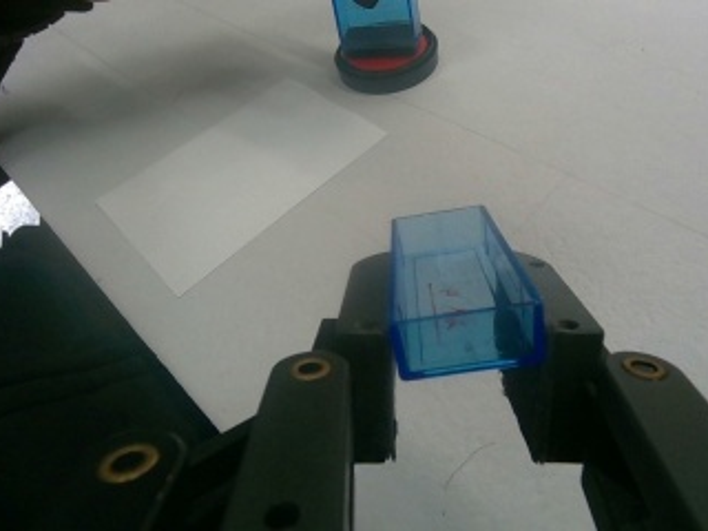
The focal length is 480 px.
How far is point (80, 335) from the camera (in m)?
0.237
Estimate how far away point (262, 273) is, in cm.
23.8
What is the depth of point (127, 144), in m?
0.317
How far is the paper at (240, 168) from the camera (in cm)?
29.1
